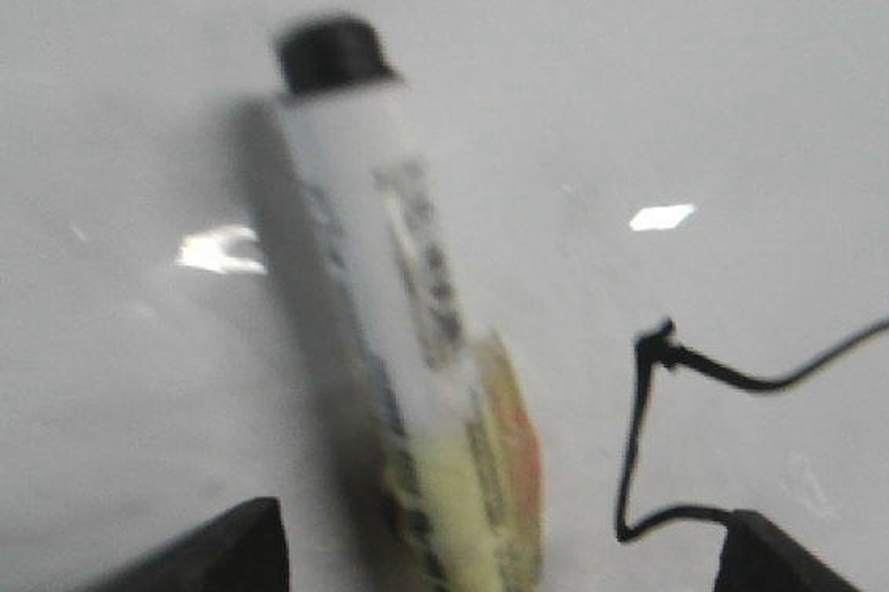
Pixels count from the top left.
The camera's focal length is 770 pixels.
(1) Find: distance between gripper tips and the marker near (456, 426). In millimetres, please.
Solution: 28
